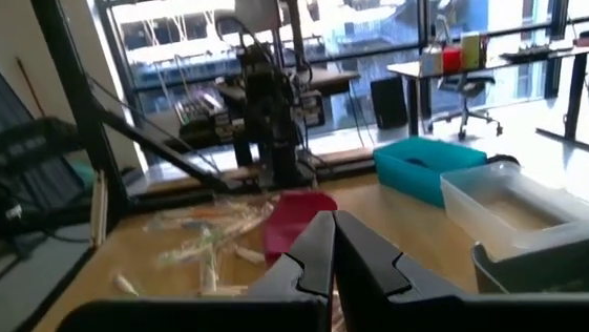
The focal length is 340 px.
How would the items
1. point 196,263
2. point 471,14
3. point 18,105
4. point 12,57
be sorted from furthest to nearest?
point 471,14
point 12,57
point 18,105
point 196,263

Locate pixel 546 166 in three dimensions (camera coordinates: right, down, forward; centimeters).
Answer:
(182.2, 0.4, 239.3)

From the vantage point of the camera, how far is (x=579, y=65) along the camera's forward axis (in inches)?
99.48

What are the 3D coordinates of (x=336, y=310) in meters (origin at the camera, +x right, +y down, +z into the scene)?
(0.048, 0.164, 0.387)

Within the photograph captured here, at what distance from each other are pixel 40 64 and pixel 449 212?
3.667 meters

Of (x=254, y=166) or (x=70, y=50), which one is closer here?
(x=70, y=50)

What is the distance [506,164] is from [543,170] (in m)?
2.276

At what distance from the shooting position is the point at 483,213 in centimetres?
42.6

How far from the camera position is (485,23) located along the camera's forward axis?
355.5 centimetres

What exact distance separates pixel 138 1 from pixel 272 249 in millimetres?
3564

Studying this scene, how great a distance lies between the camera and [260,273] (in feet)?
1.577

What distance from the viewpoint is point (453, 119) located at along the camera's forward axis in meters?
3.551

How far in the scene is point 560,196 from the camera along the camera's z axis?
0.452 m

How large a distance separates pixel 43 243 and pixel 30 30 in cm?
181.0

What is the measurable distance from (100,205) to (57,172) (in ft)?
8.813

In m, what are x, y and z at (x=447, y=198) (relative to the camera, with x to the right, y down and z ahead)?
(0.237, 0.049, 0.520)

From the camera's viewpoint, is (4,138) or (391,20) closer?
(4,138)

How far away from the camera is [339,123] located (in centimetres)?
374.3

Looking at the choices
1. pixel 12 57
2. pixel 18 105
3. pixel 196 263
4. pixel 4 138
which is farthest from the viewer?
pixel 12 57

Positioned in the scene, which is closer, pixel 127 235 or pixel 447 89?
pixel 127 235

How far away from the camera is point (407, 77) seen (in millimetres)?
2380

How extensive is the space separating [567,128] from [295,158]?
3.096 m

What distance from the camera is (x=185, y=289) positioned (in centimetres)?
46.8
